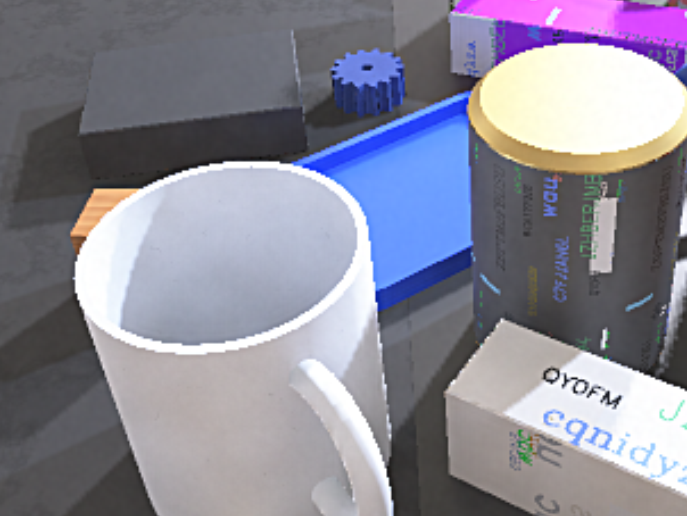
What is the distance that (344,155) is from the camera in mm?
492

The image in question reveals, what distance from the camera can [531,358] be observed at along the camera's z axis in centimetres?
33.4

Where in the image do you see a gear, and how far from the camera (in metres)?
[367, 82], 0.519 metres

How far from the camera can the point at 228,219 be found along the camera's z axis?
356 mm

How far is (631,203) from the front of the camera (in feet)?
1.028

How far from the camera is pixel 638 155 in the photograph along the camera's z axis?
0.304 metres

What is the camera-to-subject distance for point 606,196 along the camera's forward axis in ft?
1.017

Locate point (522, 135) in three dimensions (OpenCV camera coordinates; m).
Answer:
(0.055, -0.038, 0.315)

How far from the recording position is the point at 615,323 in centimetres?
34.7

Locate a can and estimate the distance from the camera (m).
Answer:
(578,198), 0.311 m

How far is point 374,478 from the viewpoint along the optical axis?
0.917ft
